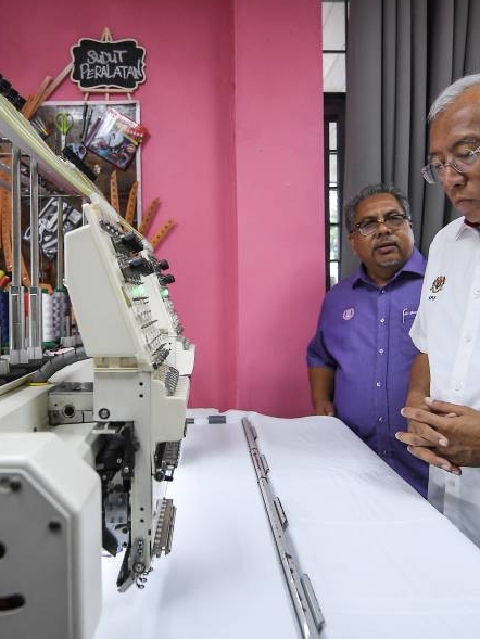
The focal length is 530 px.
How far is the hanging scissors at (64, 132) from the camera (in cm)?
257.2
